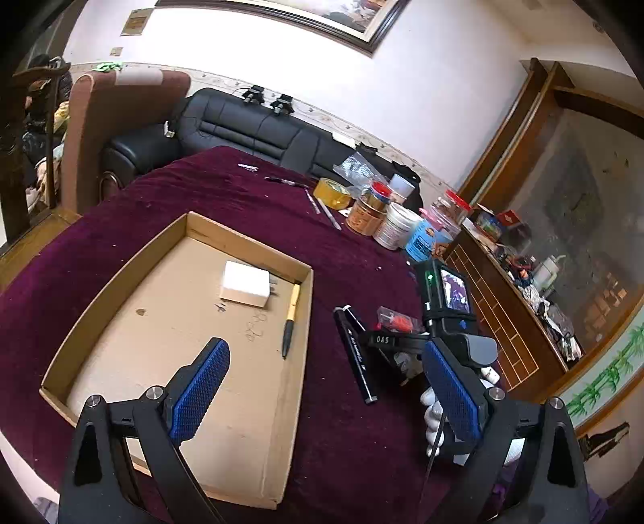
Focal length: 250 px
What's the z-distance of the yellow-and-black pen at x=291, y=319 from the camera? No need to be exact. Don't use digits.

Twenty-nine centimetres.

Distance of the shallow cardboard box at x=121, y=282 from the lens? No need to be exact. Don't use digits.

Eighteen centimetres.

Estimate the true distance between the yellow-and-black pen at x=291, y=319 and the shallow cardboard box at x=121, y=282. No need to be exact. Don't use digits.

Twenty centimetres.

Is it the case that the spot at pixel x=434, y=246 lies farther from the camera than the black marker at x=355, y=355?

Yes.

